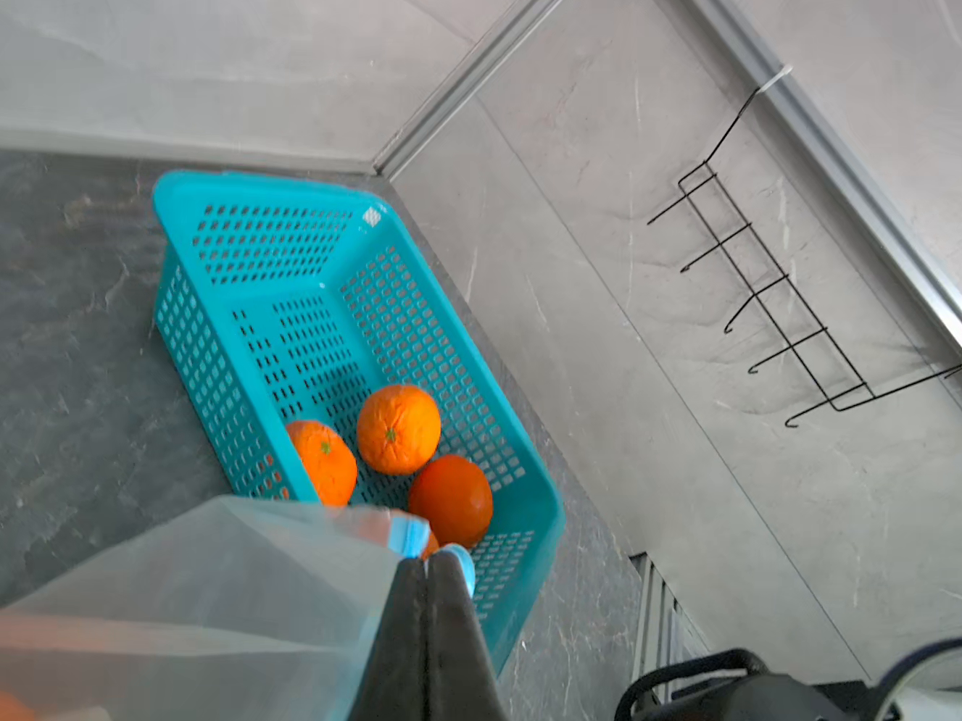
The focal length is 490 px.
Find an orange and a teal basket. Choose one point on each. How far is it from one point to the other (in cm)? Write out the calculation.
Orange: at (401, 424), depth ≈ 40.9 cm
Teal basket: at (305, 312), depth ≈ 49.1 cm
Gap across the image ≈ 13.4 cm
Depth gap = 49.1 − 40.9 = 8.2 cm
Straight-line distance = √(gap across the image² + depth gap²) = √(13.4² + 8.2²) = 15.7 cm
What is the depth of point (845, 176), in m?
0.563
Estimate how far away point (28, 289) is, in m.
0.317
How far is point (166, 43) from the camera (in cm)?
40.9
